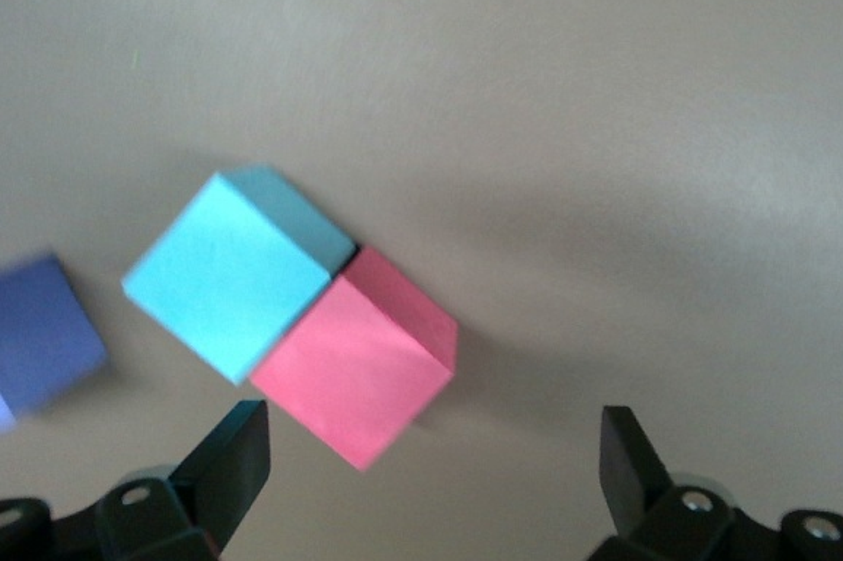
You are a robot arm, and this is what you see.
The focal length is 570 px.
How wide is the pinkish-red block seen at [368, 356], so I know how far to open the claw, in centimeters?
7.8 centimeters

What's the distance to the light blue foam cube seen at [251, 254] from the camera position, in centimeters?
22.0 centimeters

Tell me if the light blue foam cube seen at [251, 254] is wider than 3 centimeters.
yep

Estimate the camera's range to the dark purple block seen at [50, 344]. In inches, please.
10.1 inches

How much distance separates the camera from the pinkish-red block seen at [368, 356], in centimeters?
22.9 centimeters

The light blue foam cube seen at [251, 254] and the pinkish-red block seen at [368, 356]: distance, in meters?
0.061 meters

